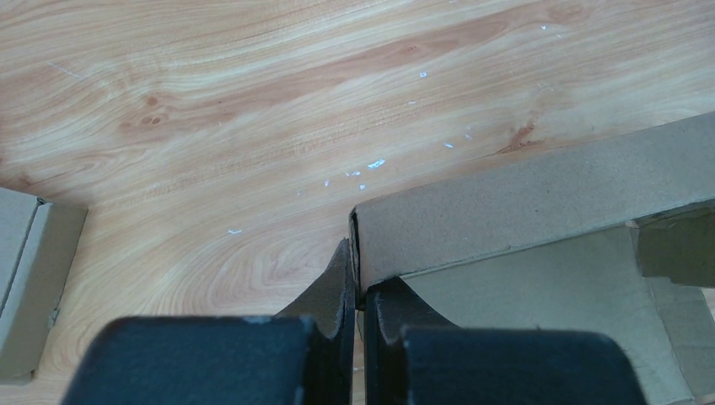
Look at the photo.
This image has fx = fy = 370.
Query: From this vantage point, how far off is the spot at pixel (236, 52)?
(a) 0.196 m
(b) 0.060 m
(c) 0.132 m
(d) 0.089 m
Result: (a) 0.196 m
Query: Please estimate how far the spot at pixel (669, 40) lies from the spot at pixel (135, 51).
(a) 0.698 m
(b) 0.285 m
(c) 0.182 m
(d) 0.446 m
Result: (b) 0.285 m
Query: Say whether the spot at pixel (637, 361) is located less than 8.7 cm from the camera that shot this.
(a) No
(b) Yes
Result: (a) No
